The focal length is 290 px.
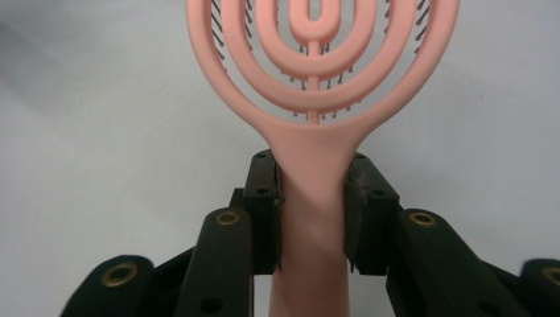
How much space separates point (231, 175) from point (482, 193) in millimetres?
153

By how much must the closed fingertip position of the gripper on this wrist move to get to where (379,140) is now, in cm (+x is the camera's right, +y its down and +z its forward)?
(5.7, -1.8, 7.7)

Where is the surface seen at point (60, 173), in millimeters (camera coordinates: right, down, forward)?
(-153, 11, 198)

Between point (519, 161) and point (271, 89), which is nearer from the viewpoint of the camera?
point (271, 89)

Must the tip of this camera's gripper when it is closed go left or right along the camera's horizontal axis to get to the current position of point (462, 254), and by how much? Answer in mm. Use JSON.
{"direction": "right", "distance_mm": 24}

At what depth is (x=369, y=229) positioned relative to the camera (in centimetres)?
6.4

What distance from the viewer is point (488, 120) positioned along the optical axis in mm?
190

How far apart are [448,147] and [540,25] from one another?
0.455ft

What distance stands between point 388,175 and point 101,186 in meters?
0.188

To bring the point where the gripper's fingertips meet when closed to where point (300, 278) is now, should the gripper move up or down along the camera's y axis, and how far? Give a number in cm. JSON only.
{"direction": "down", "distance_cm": 2.5}

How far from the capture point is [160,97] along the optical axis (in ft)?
0.722

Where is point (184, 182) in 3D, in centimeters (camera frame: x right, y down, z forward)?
(-6.2, 1.6, 18.8)

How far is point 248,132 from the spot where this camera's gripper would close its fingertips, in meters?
0.096

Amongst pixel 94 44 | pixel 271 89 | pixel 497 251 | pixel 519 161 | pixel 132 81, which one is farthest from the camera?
pixel 94 44

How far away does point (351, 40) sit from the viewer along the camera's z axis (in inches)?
2.64

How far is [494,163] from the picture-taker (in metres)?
0.177

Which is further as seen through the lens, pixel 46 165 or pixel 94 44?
pixel 94 44

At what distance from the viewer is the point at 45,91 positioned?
233 millimetres

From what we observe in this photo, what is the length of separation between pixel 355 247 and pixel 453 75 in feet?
0.640

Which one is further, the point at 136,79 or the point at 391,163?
the point at 136,79

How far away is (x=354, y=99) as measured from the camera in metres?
0.068

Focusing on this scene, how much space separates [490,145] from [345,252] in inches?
6.39

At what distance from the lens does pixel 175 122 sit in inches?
8.23

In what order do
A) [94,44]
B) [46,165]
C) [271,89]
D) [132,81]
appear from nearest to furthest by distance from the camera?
[271,89] → [46,165] → [132,81] → [94,44]

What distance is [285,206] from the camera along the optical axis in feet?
0.249

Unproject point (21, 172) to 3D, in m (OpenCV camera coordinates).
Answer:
(-0.181, 0.010, 0.201)
